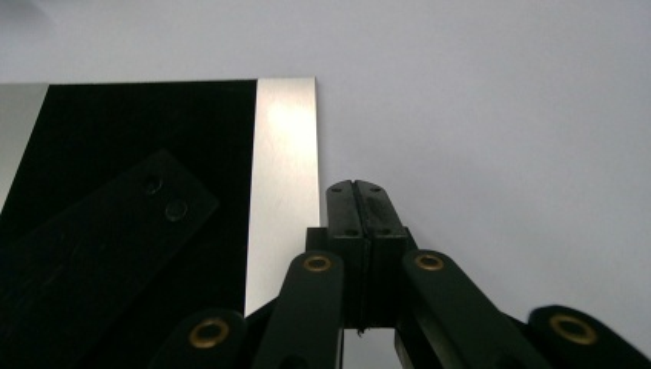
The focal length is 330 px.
Find the depth of the spot at pixel 126,97. Report lengths in cm. A rough figure will do. Return JSON. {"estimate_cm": 16}
Give the depth of the spot at pixel 280,274 relative to the camera. Report lengths in cm. A rough figure will do. Return JSON. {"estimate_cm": 13}
The spot at pixel 341,137 — depth (cm)? A rough figure will do. Return JSON. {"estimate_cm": 15}
